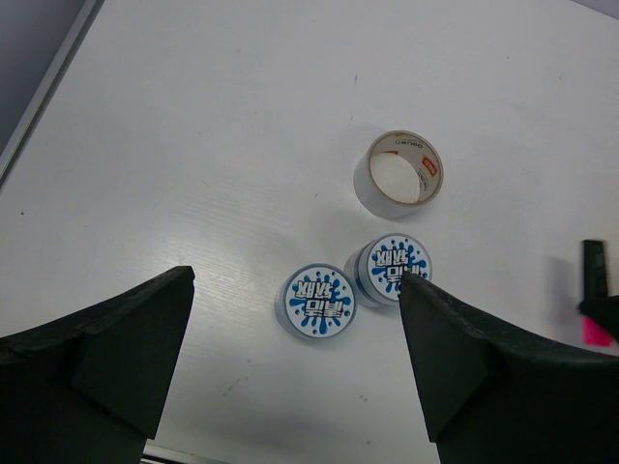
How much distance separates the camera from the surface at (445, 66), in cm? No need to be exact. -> The camera is 48 cm from the surface at (445, 66).
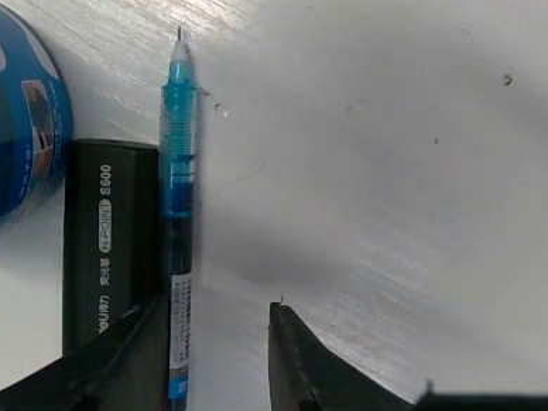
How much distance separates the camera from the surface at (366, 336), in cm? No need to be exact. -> The camera is 17 cm from the surface at (366, 336).
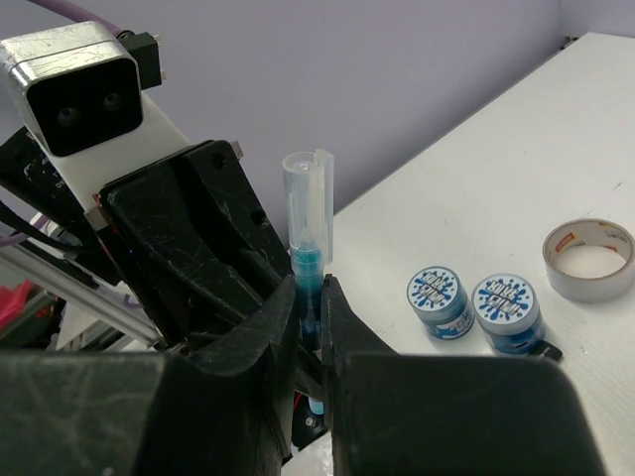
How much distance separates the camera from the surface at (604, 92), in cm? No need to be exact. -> The camera is 60 cm from the surface at (604, 92).
